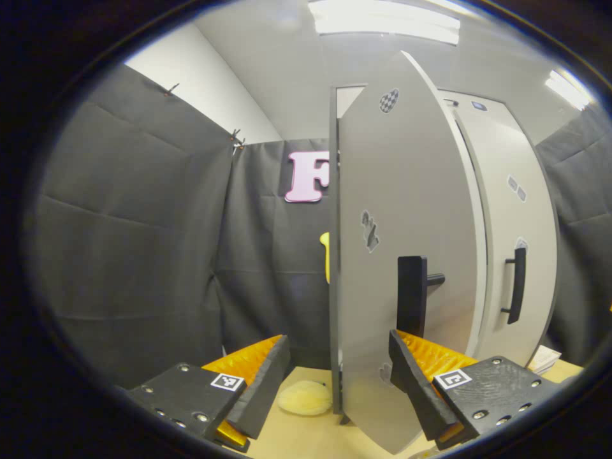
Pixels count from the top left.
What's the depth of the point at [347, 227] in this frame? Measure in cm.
That's 35.2 cm.
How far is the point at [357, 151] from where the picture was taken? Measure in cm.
The depth is 33.2 cm.
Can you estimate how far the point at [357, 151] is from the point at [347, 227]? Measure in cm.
Close to 15.7 cm.
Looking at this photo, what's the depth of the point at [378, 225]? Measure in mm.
The camera is 265 mm from the point at [378, 225].
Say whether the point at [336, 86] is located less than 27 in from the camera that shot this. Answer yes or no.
Yes
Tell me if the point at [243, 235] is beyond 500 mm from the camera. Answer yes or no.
Yes
